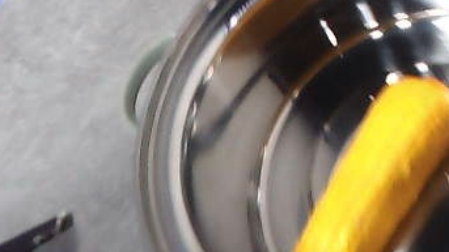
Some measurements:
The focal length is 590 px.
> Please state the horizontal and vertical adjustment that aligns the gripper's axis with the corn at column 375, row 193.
The gripper should go 4.2 centimeters to the right and 6.3 centimeters down.
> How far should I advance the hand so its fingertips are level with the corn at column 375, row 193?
Approx. 13.0 centimeters.
